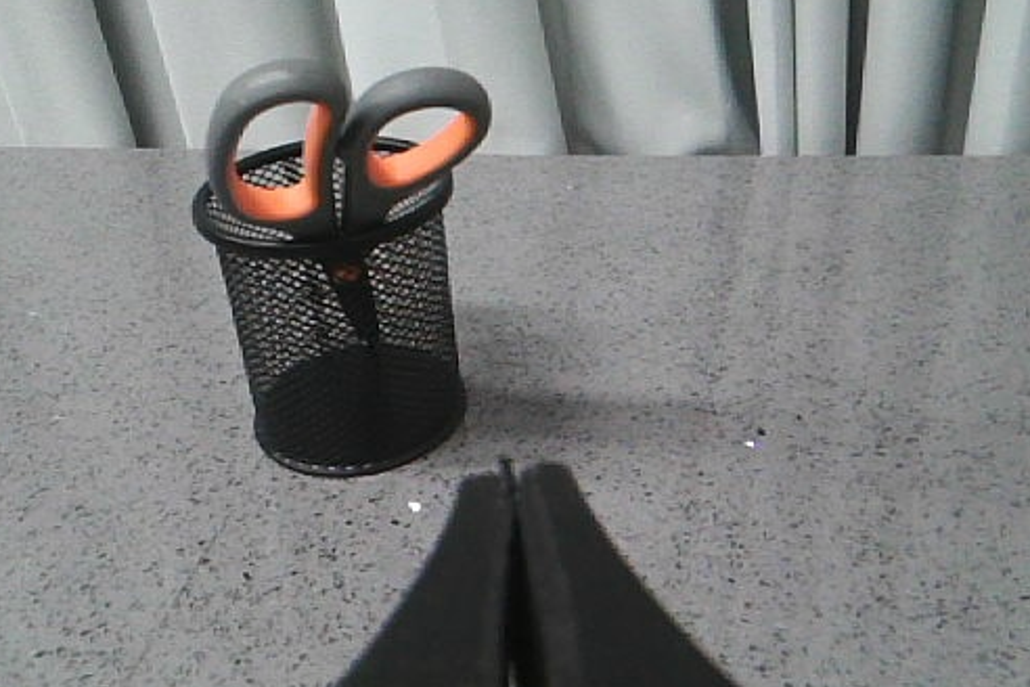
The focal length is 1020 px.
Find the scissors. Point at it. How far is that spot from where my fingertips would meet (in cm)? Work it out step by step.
Where the fingertips would meet: pixel (524, 547), depth ≈ 11.7 cm
Scissors: pixel (304, 208), depth ≈ 31.1 cm
Forward = object depth − fingertip depth = 31.1 − 11.7 = 19.4 cm
Right of the fingertips ≈ -6.6 cm
Down from the fingertips ≈ -5.0 cm
Distance = √(forward² + right² + down²) = √(19.4² + (-6.6)² + (-5.0)²) = 21.1 cm
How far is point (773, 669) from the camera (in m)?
0.287
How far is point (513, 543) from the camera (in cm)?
9.3
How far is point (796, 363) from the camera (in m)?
0.416
